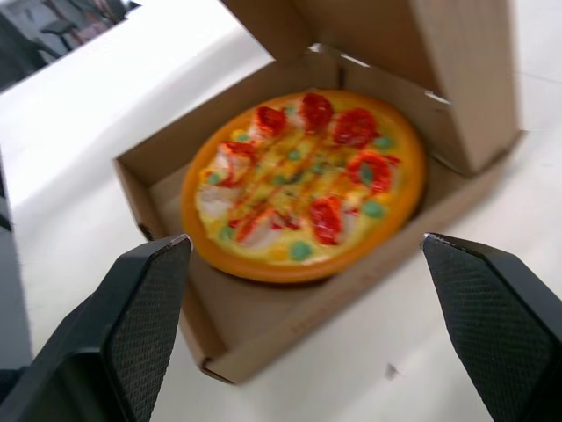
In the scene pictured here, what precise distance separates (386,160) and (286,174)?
65mm

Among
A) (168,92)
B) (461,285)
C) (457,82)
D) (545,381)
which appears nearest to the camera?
(545,381)

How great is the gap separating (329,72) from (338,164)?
108 millimetres

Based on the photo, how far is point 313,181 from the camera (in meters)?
0.22

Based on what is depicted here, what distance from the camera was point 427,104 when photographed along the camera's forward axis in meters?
0.20

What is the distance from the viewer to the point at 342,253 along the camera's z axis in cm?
18.2

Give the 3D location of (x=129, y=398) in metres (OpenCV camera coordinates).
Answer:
(-0.027, 0.033, 0.062)

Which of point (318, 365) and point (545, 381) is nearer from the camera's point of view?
point (545, 381)

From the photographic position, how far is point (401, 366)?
160 mm

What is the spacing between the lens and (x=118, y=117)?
1.361 feet

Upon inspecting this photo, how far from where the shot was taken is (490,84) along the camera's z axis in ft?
0.52

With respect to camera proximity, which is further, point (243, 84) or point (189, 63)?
point (189, 63)

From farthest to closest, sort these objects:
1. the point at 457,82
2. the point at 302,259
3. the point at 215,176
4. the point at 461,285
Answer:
the point at 215,176 → the point at 302,259 → the point at 457,82 → the point at 461,285

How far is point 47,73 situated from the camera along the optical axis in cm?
60.1

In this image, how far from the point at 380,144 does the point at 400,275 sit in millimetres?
81

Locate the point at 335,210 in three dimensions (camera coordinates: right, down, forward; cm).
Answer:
(3.1, -0.2, 19.7)

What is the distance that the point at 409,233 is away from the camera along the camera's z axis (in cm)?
17.6

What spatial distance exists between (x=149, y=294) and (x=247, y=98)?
251 mm

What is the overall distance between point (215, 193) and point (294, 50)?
0.14 metres

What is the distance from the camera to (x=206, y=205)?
0.24 m

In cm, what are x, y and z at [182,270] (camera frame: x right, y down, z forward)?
(-2.7, 1.5, 9.5)

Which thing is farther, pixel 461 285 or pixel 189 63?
pixel 189 63

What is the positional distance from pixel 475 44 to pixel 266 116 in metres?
0.15
